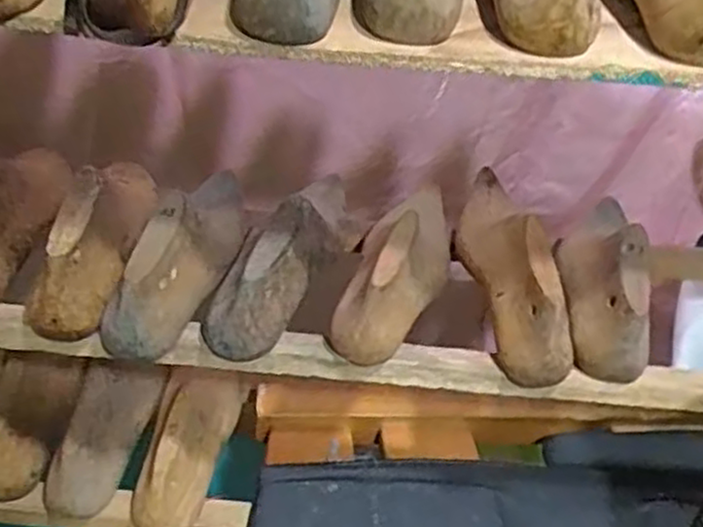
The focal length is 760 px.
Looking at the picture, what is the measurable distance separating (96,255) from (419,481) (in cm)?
34.0

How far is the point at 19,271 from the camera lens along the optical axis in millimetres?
562

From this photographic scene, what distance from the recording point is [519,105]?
92.2cm

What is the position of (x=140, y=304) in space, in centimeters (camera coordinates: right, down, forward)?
(-13.9, 2.7, 49.5)

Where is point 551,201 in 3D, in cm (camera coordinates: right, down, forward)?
(26.7, -8.2, 103.3)

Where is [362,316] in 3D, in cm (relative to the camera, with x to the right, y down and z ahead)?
(0.7, 3.6, 52.0)

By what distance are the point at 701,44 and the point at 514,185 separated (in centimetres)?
59.3

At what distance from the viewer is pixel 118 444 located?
66.9 centimetres

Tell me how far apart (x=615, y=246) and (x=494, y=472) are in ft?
0.781

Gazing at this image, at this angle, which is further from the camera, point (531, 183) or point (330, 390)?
point (531, 183)

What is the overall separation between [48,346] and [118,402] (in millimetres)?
147

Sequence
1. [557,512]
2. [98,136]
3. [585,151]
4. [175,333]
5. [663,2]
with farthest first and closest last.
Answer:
[585,151] > [98,136] > [557,512] > [175,333] > [663,2]

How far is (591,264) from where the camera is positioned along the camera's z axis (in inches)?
24.24

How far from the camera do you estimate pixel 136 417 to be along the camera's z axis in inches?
27.35

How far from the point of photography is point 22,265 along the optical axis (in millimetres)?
566

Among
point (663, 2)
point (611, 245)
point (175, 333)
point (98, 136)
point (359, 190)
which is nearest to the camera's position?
point (663, 2)

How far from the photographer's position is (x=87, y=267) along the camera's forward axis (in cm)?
52.5

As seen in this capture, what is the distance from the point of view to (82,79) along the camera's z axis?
0.641 m

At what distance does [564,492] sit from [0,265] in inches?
20.26

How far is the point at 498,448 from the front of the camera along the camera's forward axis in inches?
29.36

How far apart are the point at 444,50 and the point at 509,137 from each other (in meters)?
0.547

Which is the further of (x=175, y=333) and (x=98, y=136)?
(x=98, y=136)

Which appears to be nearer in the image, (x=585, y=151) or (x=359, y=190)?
(x=359, y=190)
